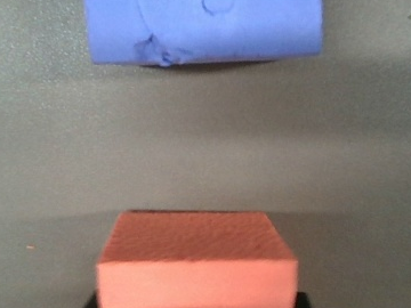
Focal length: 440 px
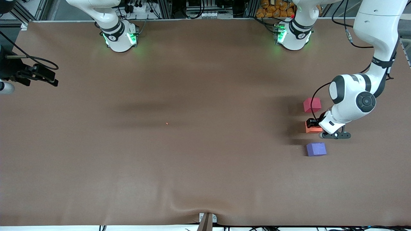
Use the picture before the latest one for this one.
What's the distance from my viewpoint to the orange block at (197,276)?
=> Around 13.5 cm.
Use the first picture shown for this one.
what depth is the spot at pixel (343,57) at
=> Around 17.2 cm.
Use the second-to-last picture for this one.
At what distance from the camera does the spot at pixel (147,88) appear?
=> Around 17.8 cm.
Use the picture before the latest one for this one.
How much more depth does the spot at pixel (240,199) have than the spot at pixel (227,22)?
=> Around 7.0 cm.
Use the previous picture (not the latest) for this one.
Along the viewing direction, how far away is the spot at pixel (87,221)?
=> Around 18.9 cm.
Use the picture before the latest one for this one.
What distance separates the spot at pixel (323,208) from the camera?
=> Around 18.4 cm.
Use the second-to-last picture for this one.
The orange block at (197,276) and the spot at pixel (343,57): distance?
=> Around 10.1 cm.
